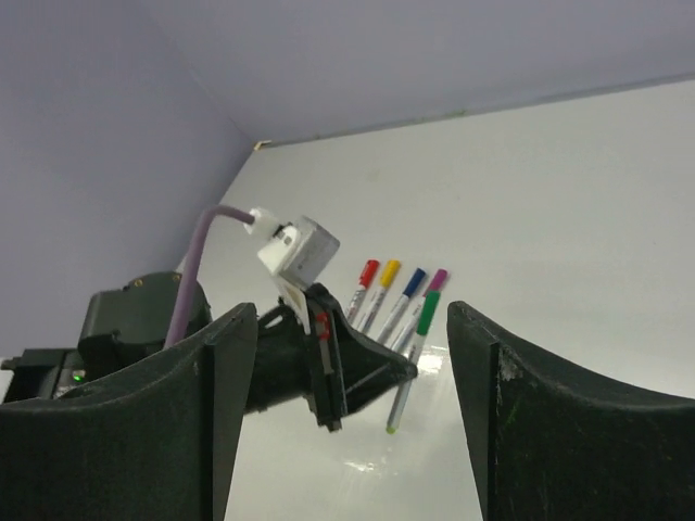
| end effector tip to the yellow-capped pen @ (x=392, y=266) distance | 408 mm |
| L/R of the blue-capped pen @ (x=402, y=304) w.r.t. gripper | Right |
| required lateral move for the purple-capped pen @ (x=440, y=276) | Right |
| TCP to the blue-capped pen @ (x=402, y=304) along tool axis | 205 mm |
